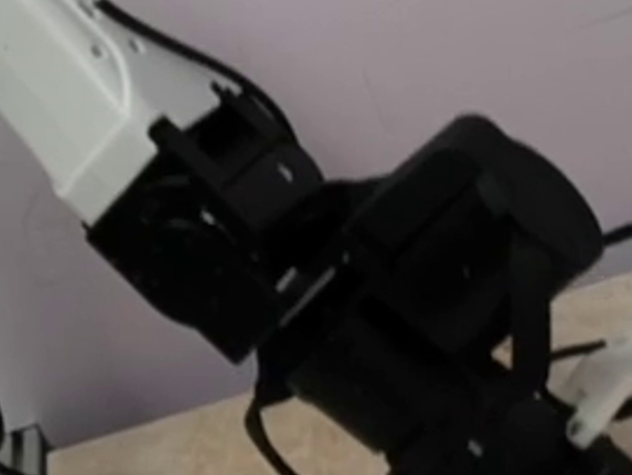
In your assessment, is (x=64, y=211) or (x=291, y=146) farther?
(x=64, y=211)

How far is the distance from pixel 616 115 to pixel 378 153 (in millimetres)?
186

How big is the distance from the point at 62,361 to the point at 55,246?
3.29 inches

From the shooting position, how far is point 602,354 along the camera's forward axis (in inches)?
18.32

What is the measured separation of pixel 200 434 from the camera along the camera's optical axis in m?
0.763

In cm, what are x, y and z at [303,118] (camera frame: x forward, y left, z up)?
(80.7, 0.9, 8.1)

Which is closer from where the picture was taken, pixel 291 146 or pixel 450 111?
pixel 291 146

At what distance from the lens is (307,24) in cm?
78.9

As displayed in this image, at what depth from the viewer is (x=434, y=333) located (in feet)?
1.325

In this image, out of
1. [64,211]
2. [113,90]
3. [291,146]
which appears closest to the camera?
[113,90]

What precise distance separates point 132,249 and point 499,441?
14.9cm

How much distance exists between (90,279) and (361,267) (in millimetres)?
432

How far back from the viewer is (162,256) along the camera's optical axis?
1.384 ft

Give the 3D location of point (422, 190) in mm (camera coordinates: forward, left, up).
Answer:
(393, -35, 15)

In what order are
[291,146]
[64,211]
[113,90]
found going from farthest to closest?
1. [64,211]
2. [291,146]
3. [113,90]

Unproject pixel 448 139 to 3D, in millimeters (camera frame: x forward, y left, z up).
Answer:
(393, -44, 33)

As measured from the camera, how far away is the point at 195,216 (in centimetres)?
41.4

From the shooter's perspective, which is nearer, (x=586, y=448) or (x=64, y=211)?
(x=586, y=448)

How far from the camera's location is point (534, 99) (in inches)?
33.22

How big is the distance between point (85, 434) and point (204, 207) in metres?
0.470

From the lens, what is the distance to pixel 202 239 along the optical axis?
41.3cm

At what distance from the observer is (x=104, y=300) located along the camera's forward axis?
81.4 cm

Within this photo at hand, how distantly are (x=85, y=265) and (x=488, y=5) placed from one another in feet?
1.080
